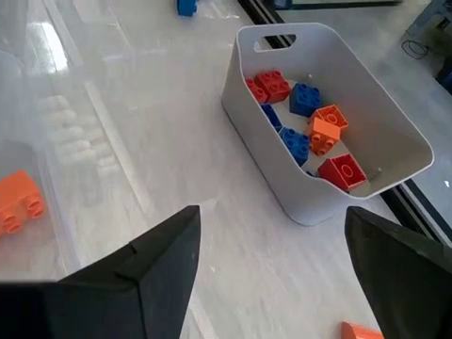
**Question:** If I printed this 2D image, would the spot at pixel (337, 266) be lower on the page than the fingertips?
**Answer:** yes

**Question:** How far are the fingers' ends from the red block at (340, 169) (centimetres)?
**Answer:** 19 cm

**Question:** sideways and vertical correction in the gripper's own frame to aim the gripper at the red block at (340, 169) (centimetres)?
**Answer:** right: 8 cm and down: 5 cm

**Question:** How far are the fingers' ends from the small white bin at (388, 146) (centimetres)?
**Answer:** 27 cm

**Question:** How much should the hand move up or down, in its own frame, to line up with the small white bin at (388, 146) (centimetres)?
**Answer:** down: 4 cm

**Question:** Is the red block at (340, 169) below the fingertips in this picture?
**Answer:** no

